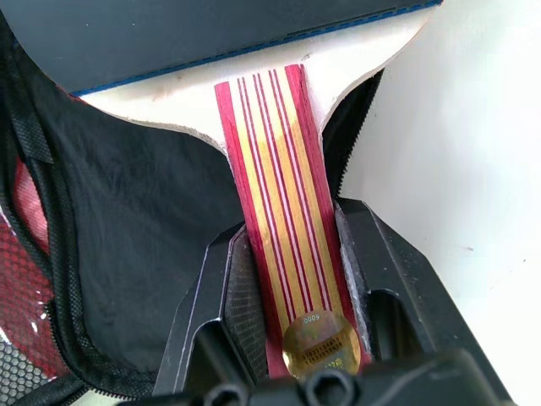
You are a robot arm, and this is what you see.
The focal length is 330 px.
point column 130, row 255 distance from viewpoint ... 15 centimetres.
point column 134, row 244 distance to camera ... 15 centimetres.
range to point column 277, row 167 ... 9 centimetres.
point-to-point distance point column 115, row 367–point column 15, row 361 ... 5 centimetres.
